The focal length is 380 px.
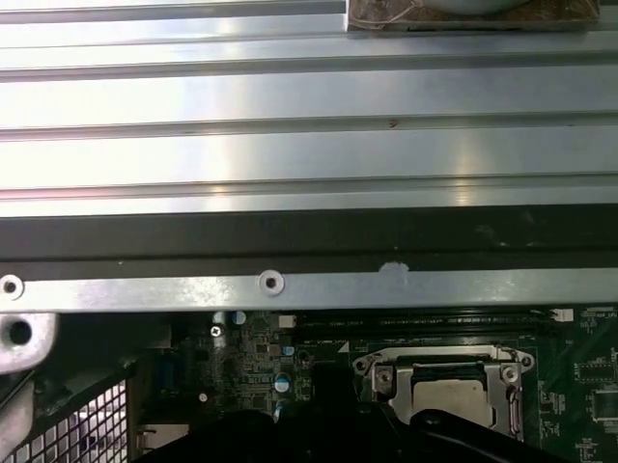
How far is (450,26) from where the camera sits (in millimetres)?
247

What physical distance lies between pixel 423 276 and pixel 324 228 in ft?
0.067

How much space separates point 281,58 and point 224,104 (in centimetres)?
4.9

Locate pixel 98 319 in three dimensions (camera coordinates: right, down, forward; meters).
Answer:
(-0.062, 0.025, 0.112)

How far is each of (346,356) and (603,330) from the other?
148 mm

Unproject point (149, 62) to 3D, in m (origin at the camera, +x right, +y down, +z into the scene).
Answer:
(-0.104, -0.115, 0.252)

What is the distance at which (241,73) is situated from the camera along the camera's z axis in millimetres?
252

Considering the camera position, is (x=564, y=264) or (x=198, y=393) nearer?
(x=564, y=264)

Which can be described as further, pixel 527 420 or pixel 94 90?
pixel 94 90

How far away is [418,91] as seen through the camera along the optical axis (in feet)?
0.829

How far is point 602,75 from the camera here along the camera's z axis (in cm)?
25.3

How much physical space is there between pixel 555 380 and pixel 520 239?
19.7cm

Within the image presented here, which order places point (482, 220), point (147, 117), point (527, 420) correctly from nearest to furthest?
point (482, 220) → point (527, 420) → point (147, 117)

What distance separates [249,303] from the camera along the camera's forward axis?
2.83 inches

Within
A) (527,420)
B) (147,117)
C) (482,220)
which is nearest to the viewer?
(482,220)

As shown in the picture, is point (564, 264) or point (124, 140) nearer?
point (564, 264)

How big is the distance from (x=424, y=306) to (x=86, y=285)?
6.4cm

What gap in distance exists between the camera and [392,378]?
0.212m

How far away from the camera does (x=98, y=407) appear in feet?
0.520

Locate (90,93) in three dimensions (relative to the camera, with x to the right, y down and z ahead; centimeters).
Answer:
(-14.3, -9.5, 25.1)

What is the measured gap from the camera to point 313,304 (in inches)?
2.82

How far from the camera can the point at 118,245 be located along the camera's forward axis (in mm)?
71

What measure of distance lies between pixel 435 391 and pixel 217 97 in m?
0.223
